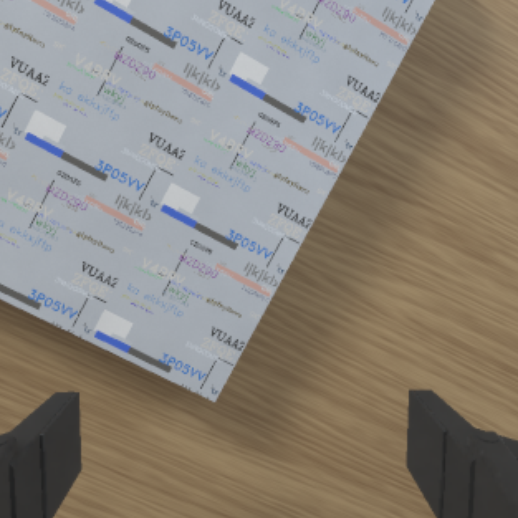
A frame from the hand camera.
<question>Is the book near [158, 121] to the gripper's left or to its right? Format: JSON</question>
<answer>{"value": "left"}</answer>
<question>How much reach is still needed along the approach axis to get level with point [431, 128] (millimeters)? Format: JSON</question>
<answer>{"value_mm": 92}</answer>
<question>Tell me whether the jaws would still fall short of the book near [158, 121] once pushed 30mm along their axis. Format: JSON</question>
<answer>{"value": true}</answer>
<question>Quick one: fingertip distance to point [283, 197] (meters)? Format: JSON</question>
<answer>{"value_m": 0.093}</answer>
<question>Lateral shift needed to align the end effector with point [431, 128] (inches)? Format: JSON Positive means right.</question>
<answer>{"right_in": 3.4}</answer>
